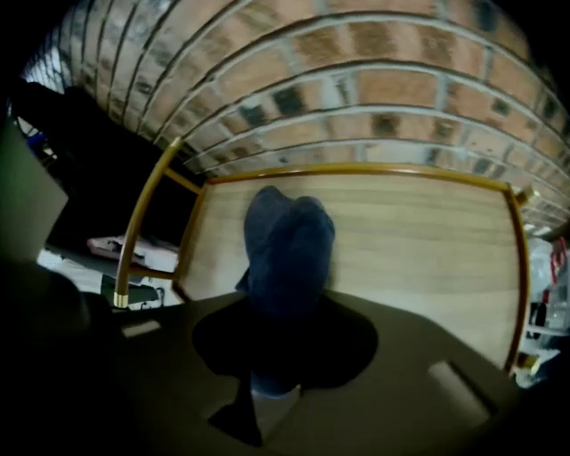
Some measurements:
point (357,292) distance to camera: 12.6 cm
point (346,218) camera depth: 16.0 cm
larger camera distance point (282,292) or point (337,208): point (337,208)
